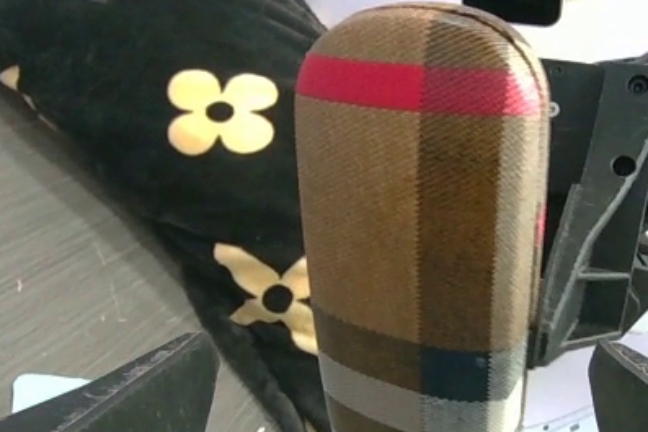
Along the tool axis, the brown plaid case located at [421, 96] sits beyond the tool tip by 0.03 metres.
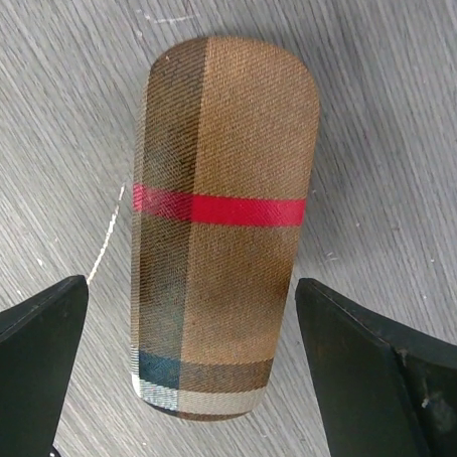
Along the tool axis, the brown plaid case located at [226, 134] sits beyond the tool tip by 0.02 metres.
